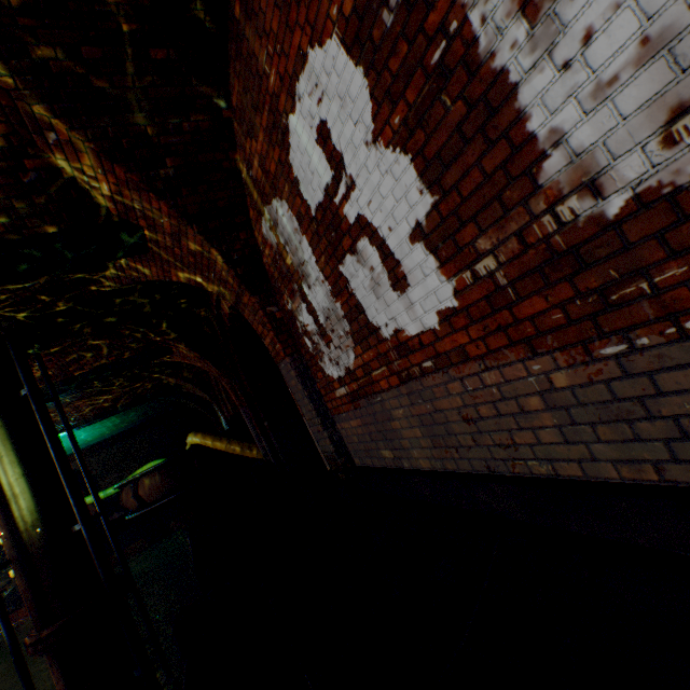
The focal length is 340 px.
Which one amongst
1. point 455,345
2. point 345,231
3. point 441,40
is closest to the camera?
point 441,40

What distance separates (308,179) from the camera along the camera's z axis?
8.99 ft

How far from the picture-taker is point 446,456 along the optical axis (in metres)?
2.58

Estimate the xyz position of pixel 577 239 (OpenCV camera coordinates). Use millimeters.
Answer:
(904, -409, 1342)

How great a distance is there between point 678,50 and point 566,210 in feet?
1.60

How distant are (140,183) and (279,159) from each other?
145 cm

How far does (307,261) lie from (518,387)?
218 centimetres

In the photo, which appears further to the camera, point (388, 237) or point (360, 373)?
point (360, 373)

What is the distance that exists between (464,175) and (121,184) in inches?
132

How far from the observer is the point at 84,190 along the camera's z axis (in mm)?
3451

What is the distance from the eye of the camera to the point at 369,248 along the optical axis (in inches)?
95.7

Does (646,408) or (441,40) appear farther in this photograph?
(441,40)

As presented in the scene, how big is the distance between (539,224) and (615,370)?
67 centimetres

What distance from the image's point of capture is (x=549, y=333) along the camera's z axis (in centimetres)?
157

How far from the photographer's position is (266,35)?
2.50 metres

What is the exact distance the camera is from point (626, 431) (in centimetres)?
145

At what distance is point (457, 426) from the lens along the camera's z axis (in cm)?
235

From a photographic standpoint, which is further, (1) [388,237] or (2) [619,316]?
(1) [388,237]

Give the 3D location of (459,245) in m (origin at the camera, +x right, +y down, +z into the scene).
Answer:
(0.60, -0.52, 1.80)

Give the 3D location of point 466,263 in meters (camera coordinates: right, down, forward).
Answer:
(0.63, -0.43, 1.81)

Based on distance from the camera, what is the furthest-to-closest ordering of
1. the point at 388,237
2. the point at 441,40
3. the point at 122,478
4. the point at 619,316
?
the point at 122,478 → the point at 388,237 → the point at 441,40 → the point at 619,316

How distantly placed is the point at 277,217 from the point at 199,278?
1854 mm

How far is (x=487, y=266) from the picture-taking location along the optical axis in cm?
171
